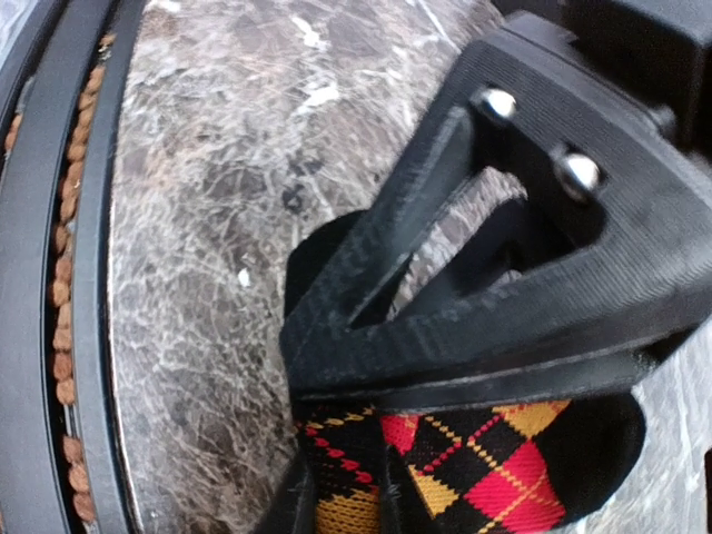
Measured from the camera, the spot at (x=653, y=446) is 6.6 inches away.
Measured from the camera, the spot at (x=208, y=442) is 3.6 inches away.
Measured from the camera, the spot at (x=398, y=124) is 6.5 inches away.
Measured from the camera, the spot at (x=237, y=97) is 5.4 inches away.
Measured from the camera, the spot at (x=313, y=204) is 5.2 inches away.
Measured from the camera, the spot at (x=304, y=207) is 5.1 inches away.
